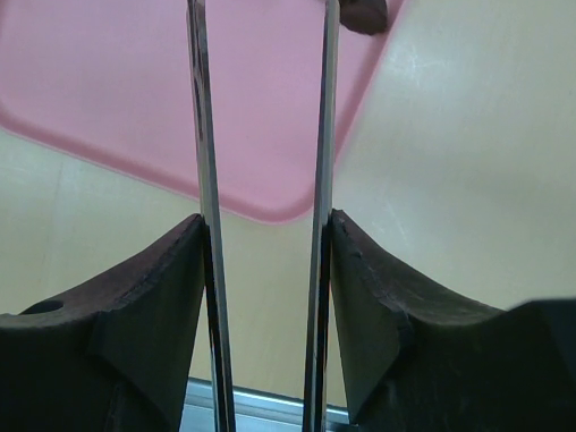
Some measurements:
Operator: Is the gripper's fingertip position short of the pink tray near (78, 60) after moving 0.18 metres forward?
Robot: nope
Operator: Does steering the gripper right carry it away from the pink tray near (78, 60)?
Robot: yep
